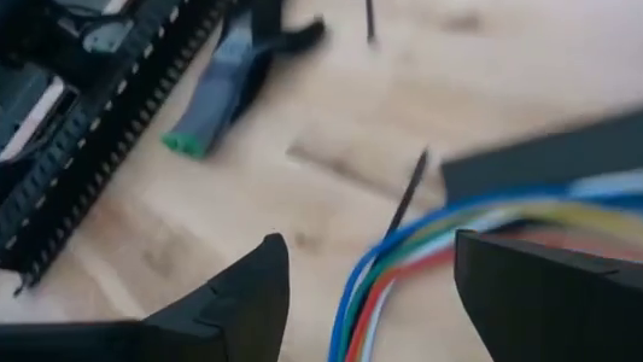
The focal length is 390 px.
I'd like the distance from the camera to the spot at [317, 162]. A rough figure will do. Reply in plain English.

Estimated at 289 mm.

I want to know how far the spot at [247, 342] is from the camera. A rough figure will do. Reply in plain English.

I'd estimate 66 mm.

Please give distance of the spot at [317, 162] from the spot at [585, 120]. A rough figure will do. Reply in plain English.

Close to 170 mm.

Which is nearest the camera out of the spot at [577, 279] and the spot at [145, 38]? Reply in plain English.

The spot at [577, 279] is in front.

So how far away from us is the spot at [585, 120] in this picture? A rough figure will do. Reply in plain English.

208 mm or so.

